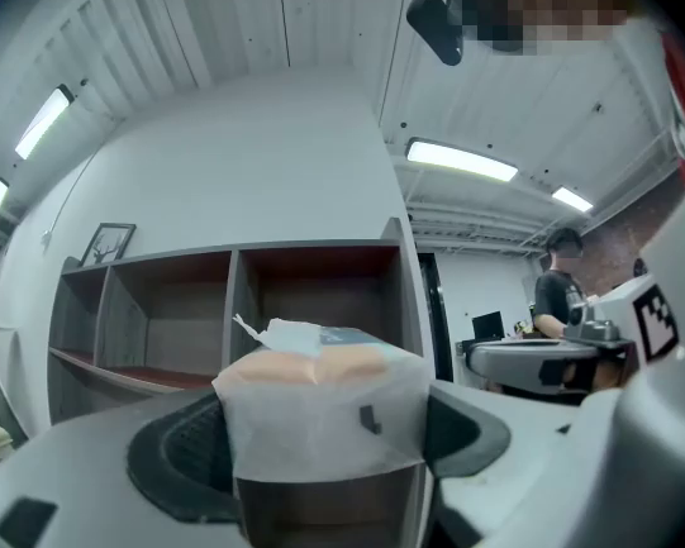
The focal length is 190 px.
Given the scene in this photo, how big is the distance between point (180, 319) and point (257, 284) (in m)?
0.22

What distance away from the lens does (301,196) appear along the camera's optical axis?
1.560 ft

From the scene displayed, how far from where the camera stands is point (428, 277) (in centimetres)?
322.1

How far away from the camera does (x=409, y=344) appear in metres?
0.25

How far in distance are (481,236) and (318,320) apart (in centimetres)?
364.1

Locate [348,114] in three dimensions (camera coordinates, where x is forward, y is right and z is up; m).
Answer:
(0.656, 0.037, 0.647)

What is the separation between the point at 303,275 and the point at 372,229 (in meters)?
0.20

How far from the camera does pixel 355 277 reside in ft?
1.32

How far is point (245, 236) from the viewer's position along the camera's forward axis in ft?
1.38

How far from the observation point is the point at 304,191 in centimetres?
48.2

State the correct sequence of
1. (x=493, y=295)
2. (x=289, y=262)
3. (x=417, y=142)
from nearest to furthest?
(x=289, y=262) < (x=417, y=142) < (x=493, y=295)

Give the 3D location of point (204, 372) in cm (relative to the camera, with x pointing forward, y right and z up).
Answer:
(29.9, -27.6, -19.9)

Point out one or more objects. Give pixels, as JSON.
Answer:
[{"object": "pack", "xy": [319, 394]}]

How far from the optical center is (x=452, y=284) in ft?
10.13

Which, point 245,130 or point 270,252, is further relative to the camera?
point 245,130

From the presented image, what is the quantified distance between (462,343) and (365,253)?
302.8 centimetres

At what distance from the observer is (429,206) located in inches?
87.55

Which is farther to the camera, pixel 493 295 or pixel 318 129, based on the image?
pixel 493 295
